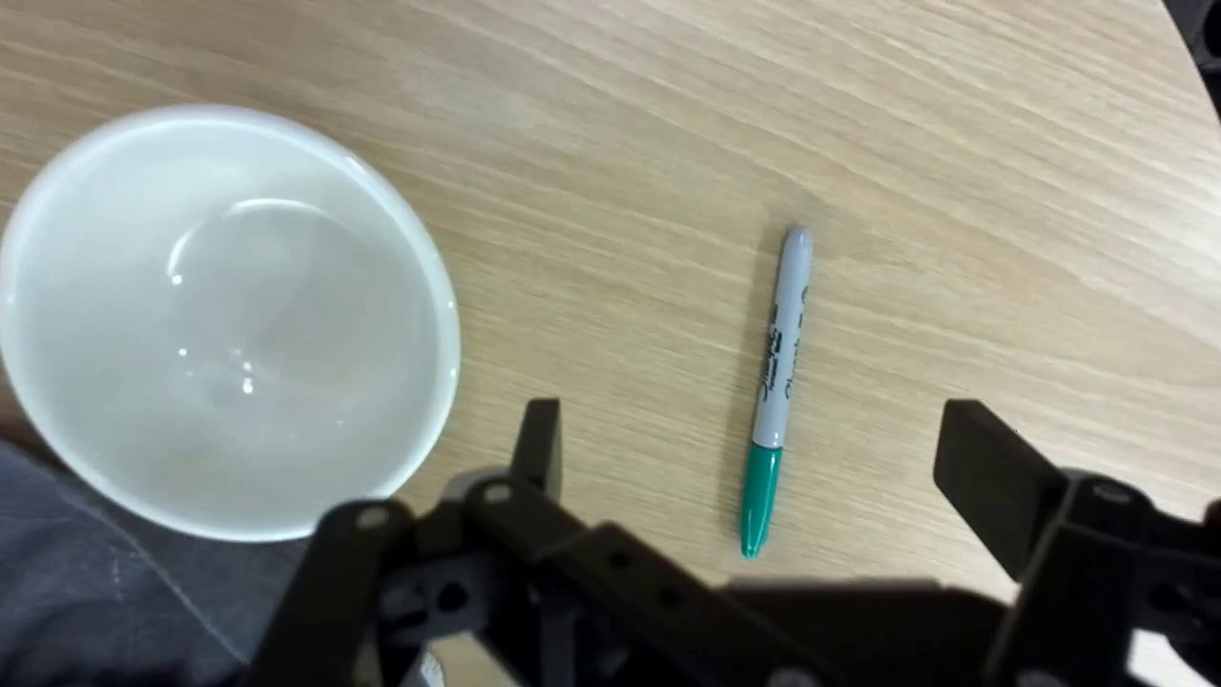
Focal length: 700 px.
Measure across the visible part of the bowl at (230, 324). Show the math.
True size ≈ 13.0 cm
Opposite edges: (230, 107), (230, 541)
Size in pixels = 541 - 107 = 434 px
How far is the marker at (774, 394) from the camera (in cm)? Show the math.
True size ≈ 13.3 cm
Opposite edges: (748, 558), (801, 227)
Size in pixels = √((801 - 748)² + (558 - 227)²) = 335 px
Distance = focal length · true size / size in pixels = 700 · 13.3 / 335 = 27.8 cm
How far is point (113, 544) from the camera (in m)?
0.264
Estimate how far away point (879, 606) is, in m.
0.092
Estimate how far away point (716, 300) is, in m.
0.265
